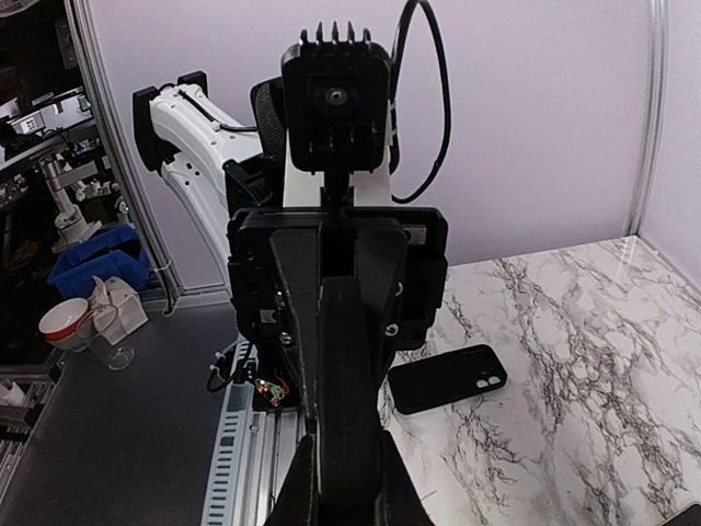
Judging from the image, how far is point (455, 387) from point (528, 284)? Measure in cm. ~26.0 cm.
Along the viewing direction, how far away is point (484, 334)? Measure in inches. ~20.7 in.
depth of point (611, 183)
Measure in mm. ~653 mm.
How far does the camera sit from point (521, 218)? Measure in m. ~0.686 m.
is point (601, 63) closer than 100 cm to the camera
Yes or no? Yes.
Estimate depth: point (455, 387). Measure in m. ~0.453 m.
